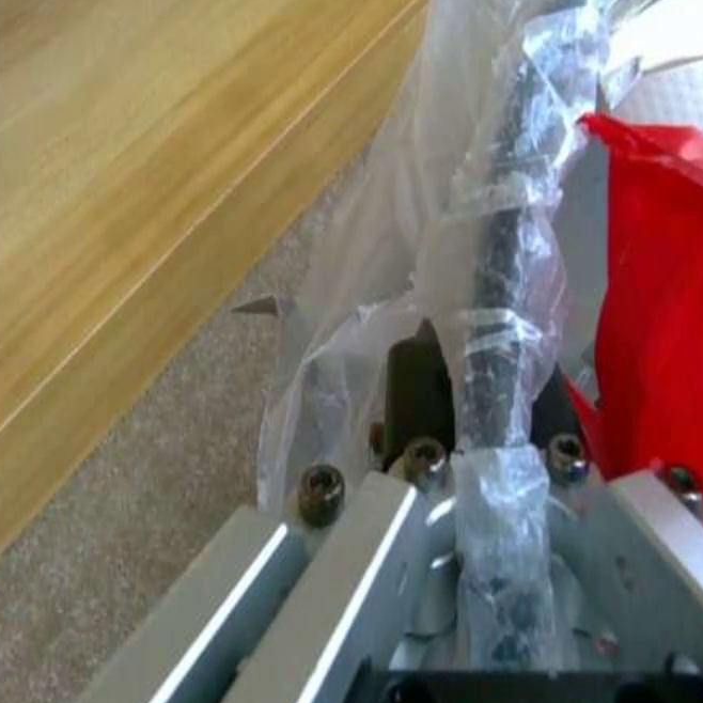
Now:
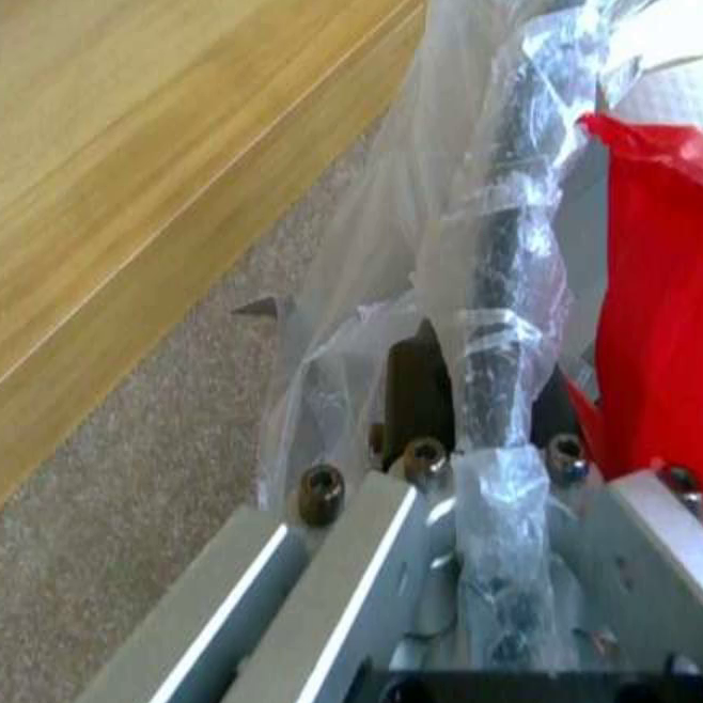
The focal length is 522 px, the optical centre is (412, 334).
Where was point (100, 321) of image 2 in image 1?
[119, 333]
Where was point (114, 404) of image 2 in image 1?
[131, 419]
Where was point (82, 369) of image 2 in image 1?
[101, 383]
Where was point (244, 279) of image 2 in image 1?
[252, 290]
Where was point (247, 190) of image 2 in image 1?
[255, 201]
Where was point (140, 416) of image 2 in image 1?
[156, 429]
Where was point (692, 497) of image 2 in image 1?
on the gripper
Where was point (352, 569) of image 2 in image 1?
on the gripper
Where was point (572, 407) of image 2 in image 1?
on the gripper
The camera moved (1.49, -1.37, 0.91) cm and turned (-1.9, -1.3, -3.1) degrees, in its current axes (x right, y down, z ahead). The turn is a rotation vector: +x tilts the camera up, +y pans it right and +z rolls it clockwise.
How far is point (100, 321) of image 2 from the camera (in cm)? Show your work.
Same point in image 1: (119, 333)
Lens distortion: small
With the camera's turn undone = (119, 333) rotated by (1.9, 1.3, 3.1) degrees = (135, 300)
Disparity in x = 135 - 100 = 35 px
Pixels from centre = 135 - 412 = -277 px
Depth = (focal length * move right - pixels from centre * move ahead) / disparity = (522 * 1.49 - (-277) * 0.91) / 35 = (777.78 - (-252.07)) / 35 = 1029.85 / 35 = 29.4 cm
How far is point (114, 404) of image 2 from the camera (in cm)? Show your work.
Same point in image 1: (131, 419)
Lens distortion: small, but non-square pixels can throw off triangulation
Estimated depth ≈ 33.8 cm
